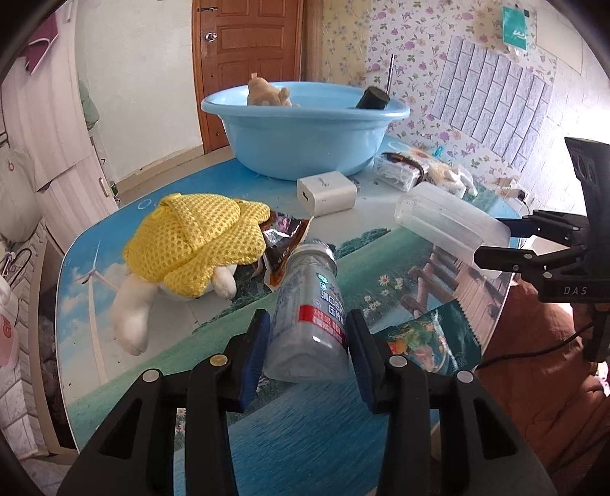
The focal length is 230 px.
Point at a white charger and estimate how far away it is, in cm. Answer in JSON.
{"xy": [325, 193], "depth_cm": 19.7}
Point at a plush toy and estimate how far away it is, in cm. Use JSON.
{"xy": [261, 94], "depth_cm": 17.2}
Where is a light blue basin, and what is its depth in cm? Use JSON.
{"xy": [325, 135], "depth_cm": 18.7}
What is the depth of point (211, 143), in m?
1.480
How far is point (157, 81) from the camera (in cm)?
90.2
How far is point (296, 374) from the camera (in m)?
0.097
